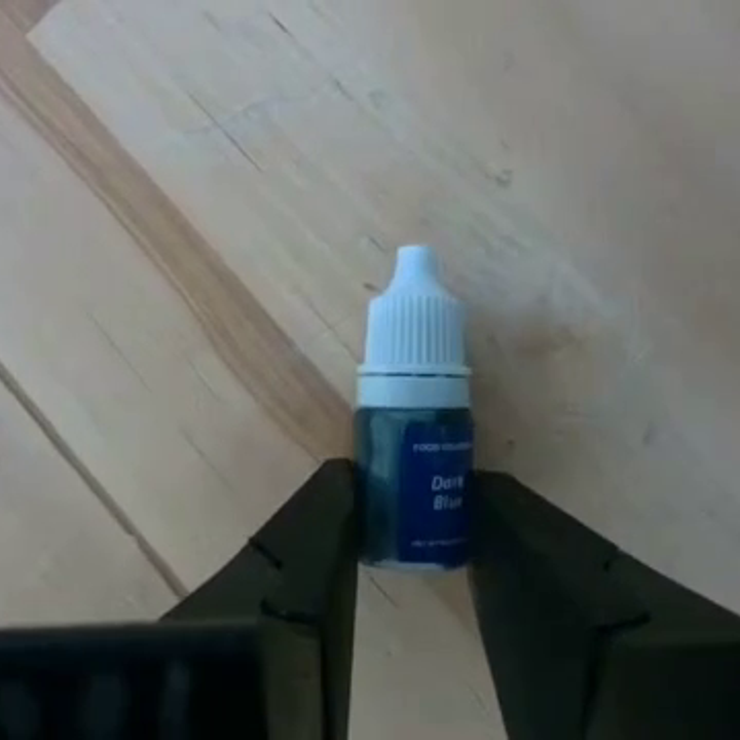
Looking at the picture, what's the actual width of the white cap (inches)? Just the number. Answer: 0.6
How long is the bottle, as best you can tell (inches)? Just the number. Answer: 1.9
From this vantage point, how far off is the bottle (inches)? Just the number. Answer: 3.8
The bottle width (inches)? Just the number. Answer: 0.7
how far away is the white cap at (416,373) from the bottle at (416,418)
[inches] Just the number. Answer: 0.3
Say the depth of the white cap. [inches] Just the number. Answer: 3.9
